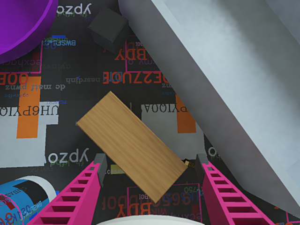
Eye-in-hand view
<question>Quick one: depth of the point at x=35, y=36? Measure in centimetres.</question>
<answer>around 16.1 centimetres</answer>
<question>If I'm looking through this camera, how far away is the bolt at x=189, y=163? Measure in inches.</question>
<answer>around 7.7 inches</answer>
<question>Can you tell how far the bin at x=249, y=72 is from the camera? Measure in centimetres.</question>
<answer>around 22.0 centimetres</answer>
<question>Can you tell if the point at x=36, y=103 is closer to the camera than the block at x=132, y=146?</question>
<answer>no</answer>
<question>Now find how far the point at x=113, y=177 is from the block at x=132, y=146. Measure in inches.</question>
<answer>around 2.4 inches</answer>
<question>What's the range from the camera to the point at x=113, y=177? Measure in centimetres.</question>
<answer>around 19.3 centimetres</answer>
